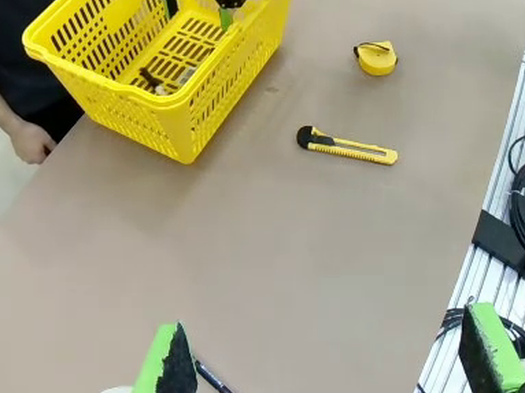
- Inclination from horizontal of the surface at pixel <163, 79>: 3°
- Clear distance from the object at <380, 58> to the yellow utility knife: 5.2 inches
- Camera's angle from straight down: 28°
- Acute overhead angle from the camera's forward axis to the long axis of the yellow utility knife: 68°
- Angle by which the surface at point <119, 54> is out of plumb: 5°
